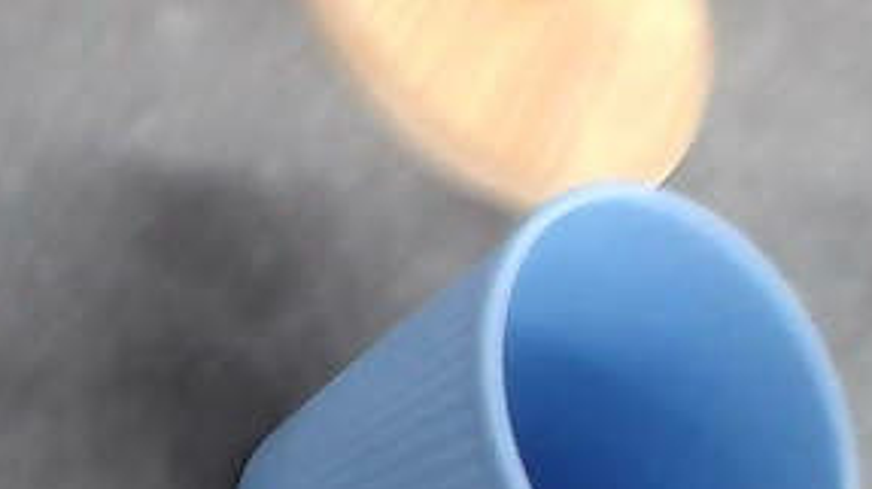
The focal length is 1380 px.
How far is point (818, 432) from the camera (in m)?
0.259
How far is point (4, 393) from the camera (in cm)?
28.0
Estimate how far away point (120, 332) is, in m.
0.300
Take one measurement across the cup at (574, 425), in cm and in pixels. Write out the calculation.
Real span ≈ 10.8 cm
Edge pixels: (294, 413), (849, 437)
Span in the image = √((849 - 294)² + (437 - 413)²) = 556 px
